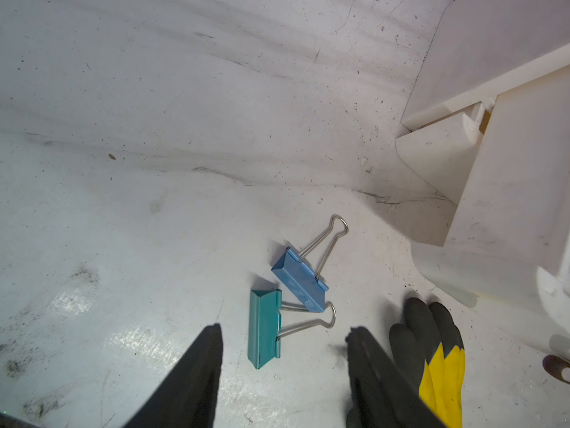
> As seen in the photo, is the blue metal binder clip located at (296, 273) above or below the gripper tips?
In the photo, the blue metal binder clip located at (296, 273) is above the gripper tips.
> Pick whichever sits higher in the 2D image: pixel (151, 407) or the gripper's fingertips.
In the 2D image, the gripper's fingertips appear higher than pixel (151, 407).
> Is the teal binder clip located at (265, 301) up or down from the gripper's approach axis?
To aim directly at the teal binder clip located at (265, 301), the end effector must shift, in its own frame, down.
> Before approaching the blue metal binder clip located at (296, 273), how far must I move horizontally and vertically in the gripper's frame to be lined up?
Move 0.5 cm to the right and 6.2 cm down.
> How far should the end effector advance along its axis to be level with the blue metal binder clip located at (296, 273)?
Roughly 10.0 cm ahead of the tips.
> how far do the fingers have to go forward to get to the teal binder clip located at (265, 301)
About 8.5 cm.
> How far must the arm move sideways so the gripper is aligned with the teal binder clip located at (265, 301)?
My estimate is 1.9 cm to the left.
